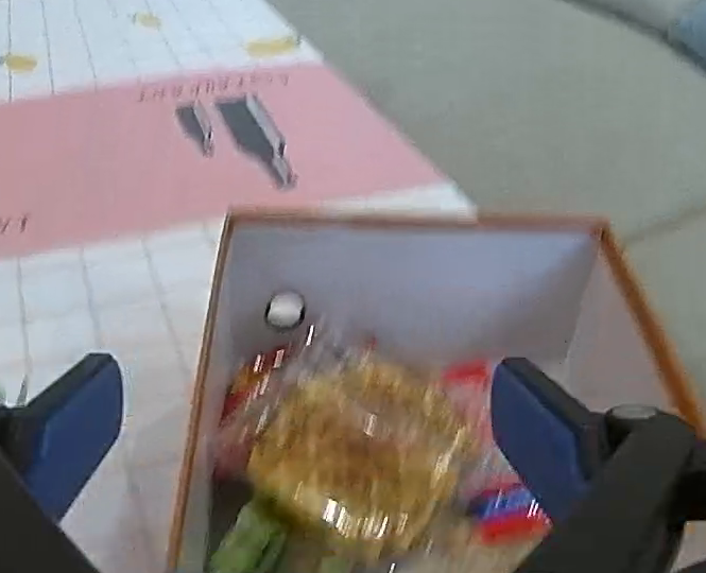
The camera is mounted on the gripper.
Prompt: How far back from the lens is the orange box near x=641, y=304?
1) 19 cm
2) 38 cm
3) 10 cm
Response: 2) 38 cm

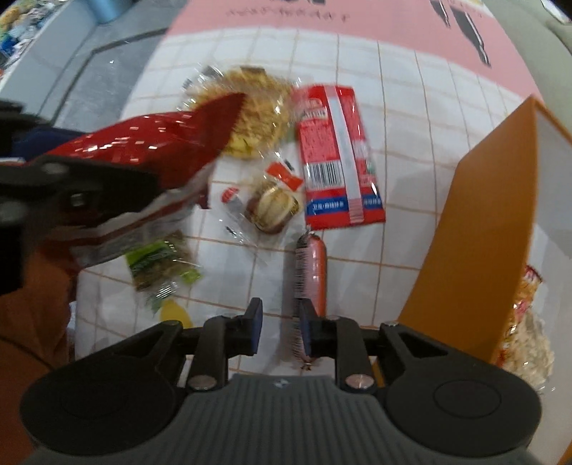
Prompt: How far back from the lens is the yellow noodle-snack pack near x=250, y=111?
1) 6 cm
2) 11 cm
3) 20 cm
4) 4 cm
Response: 3) 20 cm

